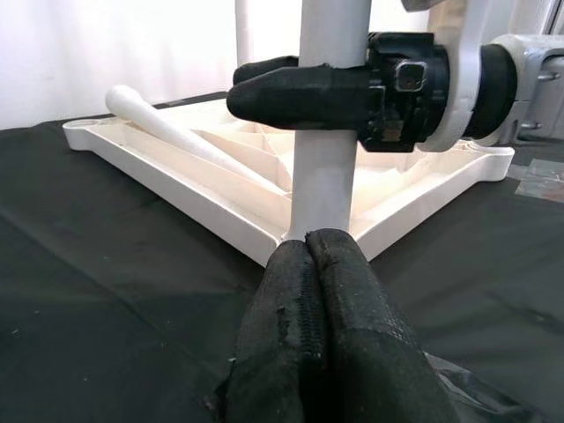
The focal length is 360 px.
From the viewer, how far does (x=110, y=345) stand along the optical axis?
0.229m

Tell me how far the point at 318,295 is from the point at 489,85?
0.152 meters

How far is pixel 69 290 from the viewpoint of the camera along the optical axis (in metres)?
0.273

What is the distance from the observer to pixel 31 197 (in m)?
0.402

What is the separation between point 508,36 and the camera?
0.584 feet

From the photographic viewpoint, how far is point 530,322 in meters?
0.254

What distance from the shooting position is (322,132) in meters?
0.169

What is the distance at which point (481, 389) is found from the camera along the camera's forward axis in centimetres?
20.9

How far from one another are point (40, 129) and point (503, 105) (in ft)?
2.374

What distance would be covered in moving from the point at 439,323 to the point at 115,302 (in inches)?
9.15

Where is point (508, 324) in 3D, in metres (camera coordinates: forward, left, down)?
(0.252, -0.157, 0.080)

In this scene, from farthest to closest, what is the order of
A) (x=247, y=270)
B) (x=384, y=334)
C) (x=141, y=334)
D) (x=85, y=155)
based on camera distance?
(x=85, y=155) → (x=247, y=270) → (x=141, y=334) → (x=384, y=334)

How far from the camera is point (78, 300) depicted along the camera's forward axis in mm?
264

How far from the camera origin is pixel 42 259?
30.6 cm

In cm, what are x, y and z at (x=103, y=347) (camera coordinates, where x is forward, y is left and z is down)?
(22.7, 11.5, 8.7)

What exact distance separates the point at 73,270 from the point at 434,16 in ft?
1.005

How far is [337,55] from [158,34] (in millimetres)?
694

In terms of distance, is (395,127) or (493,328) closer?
(395,127)

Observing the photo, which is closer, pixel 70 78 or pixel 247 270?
pixel 247 270

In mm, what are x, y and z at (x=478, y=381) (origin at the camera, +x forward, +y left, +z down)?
(214, -115, 101)

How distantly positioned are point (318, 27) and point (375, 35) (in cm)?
2.7

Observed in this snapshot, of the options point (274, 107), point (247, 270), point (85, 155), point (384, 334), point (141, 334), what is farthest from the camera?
point (85, 155)
